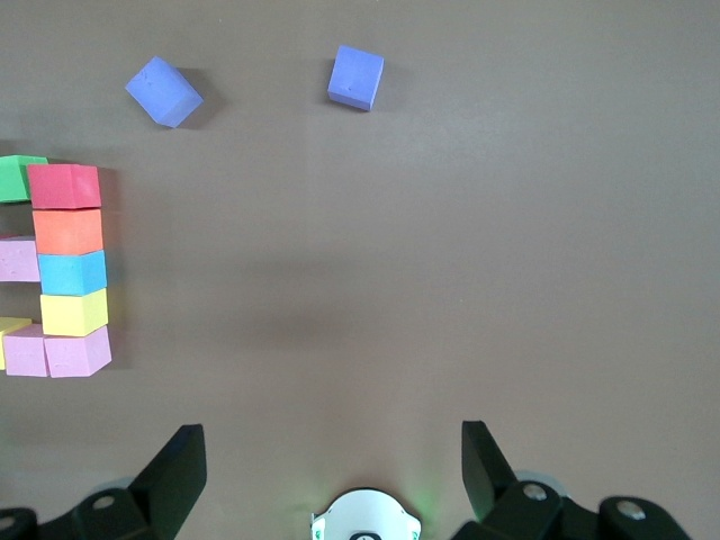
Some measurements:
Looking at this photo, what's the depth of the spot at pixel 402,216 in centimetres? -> approximately 65.5 cm
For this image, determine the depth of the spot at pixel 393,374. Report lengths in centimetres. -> approximately 70.6 cm
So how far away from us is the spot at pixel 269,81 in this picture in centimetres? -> approximately 62.0 cm
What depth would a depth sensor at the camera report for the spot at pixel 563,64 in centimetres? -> approximately 61.0 cm
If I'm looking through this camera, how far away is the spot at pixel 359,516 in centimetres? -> approximately 70.4 cm
